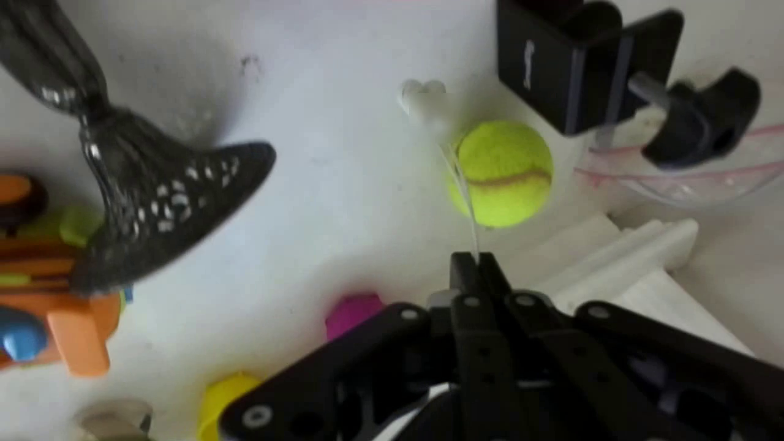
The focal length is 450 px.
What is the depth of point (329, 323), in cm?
35.4
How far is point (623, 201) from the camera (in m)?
0.43
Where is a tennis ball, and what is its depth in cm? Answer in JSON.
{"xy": [502, 152], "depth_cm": 26.1}
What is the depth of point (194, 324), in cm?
30.9
